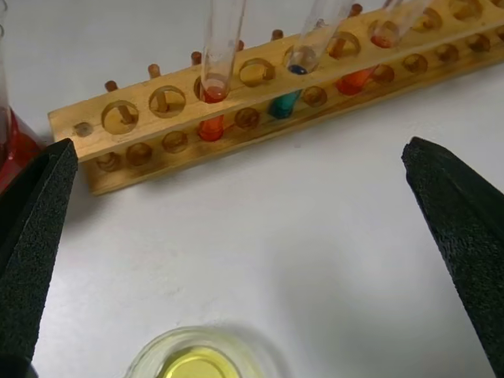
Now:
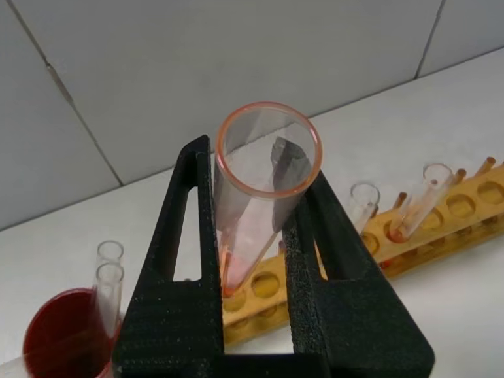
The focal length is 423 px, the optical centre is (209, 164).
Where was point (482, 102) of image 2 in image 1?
out of view
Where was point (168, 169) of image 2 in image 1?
out of view
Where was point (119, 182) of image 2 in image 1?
out of view
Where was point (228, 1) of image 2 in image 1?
out of view
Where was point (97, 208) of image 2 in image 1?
[3, 11]
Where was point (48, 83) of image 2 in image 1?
out of view
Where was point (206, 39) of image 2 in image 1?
out of view
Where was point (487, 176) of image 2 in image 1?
out of view
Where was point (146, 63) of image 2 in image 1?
out of view
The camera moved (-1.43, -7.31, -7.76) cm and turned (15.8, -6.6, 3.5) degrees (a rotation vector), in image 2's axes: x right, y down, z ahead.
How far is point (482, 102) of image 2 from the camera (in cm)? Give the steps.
Match in image 1: out of view, so can't triangulate
Estimated depth ≈ 51.9 cm
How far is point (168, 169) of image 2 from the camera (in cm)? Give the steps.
Match in image 1: out of view, so can't triangulate
Estimated depth ≈ 53.5 cm
